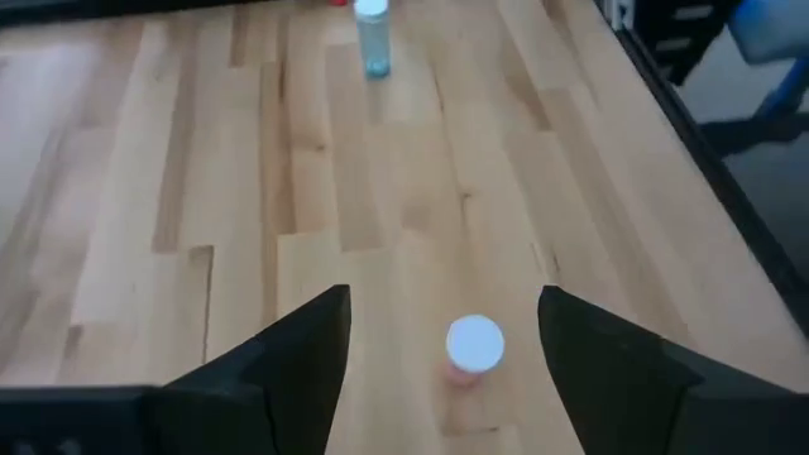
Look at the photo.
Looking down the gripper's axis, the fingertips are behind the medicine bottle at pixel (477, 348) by 6.1cm.
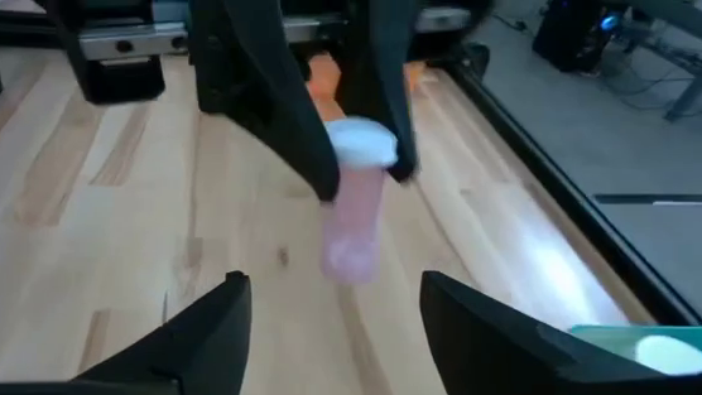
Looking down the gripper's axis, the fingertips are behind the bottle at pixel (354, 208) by 4.6cm.
